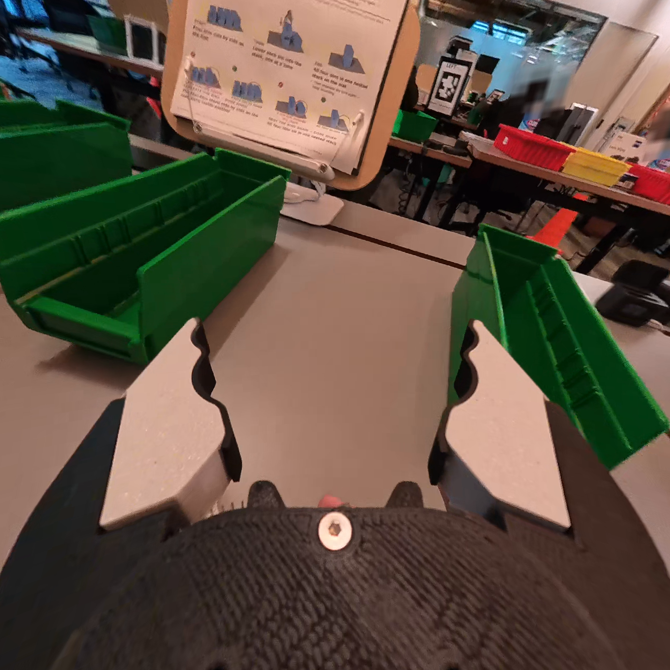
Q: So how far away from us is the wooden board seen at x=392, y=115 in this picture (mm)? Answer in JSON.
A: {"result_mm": 397}
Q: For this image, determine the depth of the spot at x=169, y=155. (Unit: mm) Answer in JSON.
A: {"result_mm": 600}
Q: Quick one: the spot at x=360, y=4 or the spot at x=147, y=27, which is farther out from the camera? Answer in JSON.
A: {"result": "spot at x=147, y=27"}
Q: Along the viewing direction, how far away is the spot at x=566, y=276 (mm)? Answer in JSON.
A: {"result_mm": 322}
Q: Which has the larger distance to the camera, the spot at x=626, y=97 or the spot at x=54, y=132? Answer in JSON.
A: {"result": "spot at x=626, y=97"}
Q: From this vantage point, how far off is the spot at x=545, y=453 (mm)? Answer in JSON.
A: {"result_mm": 67}
